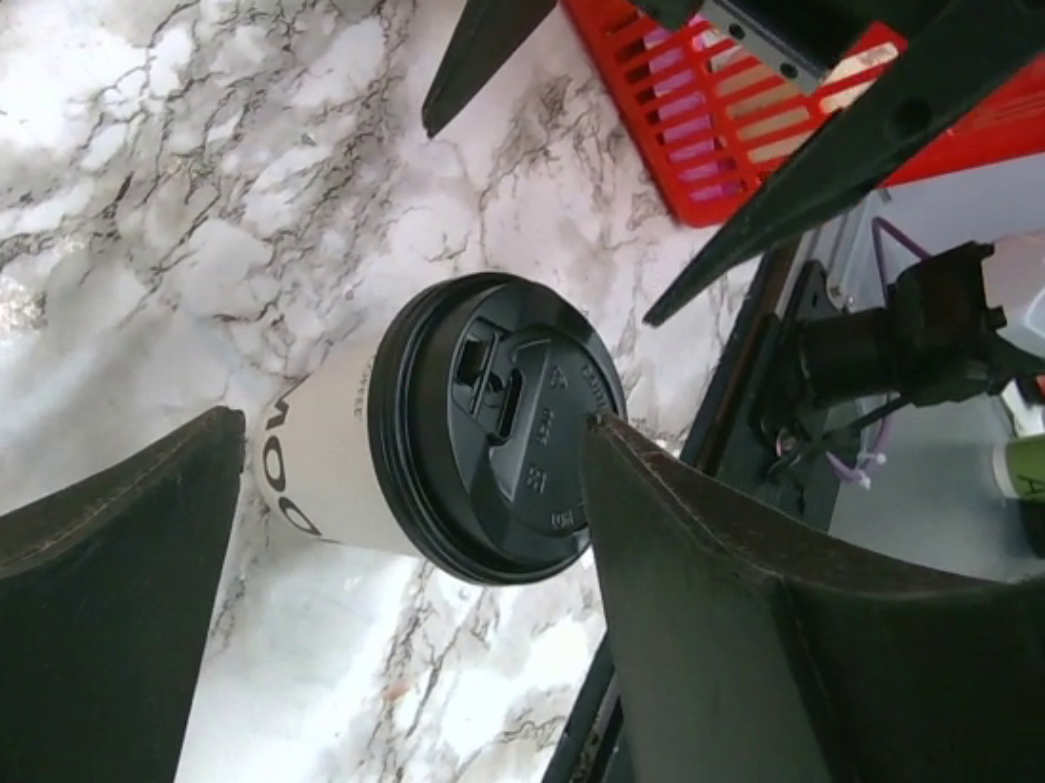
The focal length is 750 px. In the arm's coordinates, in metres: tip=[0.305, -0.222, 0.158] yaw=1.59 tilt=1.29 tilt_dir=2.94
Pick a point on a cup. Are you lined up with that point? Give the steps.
Cup: pixel (429, 444)
Going straight down, the gripper lands at: (171, 498)
Offset right in the picture: about 0.024 m
Offset up in the picture: about 0.004 m
Picture right, in the arm's axes = (cos(yaw), sin(yaw)) = (cos(1.59), sin(1.59)) = (-0.019, 1.000)
Picture up, in the arm's axes = (-sin(yaw), cos(yaw)) = (-1.000, -0.019)
Move = offset right * picture right + offset up * picture up = 0.024 * (-0.019, 1.000) + 0.004 * (-1.000, -0.019) = (-0.004, 0.024) m
Target = tip + move = (0.305, -0.222) + (-0.004, 0.024) = (0.301, -0.198) m
Length of the move = sqrt((-0.004)^2 + 0.024^2) = 0.024 m
Lined up (within 0.02 m)? 0.024 >= 0.02, so no
